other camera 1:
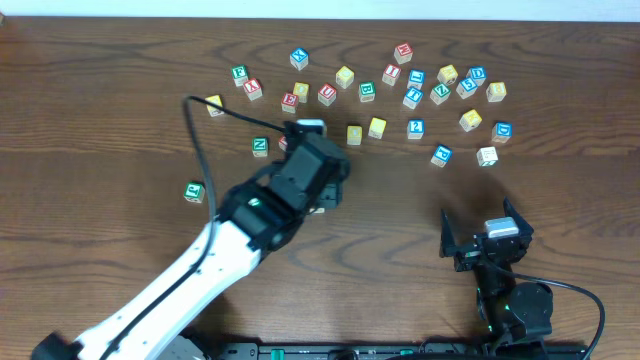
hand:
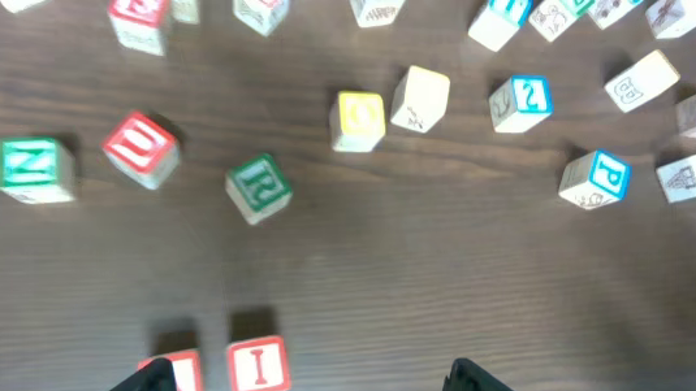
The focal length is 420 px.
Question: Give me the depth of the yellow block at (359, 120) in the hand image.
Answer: Roughly 27.8cm.

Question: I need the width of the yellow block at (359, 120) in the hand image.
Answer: I'd put it at 3.8cm.

